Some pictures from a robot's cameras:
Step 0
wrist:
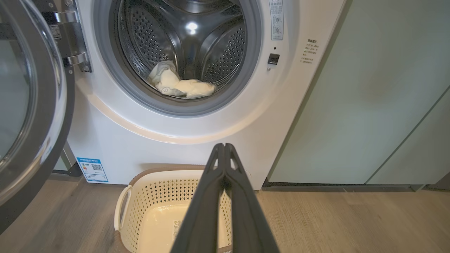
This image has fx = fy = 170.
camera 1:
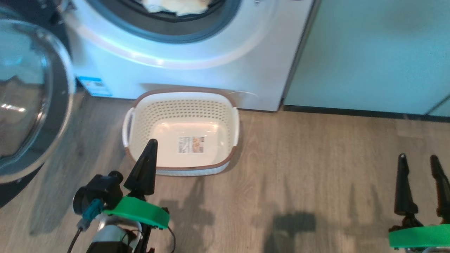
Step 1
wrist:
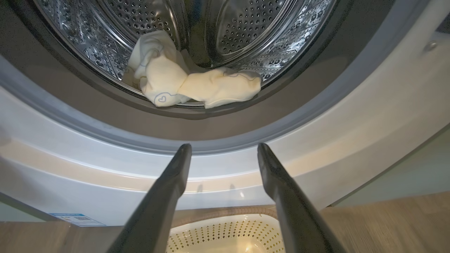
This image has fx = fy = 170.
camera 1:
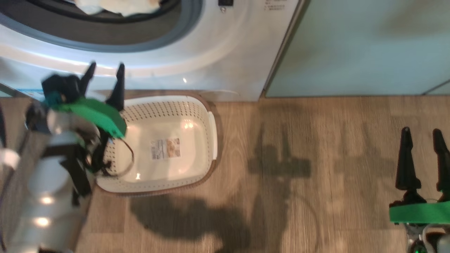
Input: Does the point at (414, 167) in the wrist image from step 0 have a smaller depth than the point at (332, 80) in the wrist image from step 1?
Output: no
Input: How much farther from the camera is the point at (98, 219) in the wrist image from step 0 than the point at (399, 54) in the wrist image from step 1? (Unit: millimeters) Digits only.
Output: 372
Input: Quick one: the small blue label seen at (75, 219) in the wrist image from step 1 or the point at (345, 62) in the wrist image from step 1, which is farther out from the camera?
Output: small blue label seen at (75, 219) in the wrist image from step 1
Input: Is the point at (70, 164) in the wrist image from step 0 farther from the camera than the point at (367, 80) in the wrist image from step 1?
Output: yes
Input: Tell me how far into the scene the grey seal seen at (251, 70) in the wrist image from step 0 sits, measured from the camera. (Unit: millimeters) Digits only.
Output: 384
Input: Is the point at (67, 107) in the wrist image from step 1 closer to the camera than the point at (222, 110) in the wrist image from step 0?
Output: yes
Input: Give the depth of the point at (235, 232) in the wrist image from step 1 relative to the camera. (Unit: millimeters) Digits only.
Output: 399
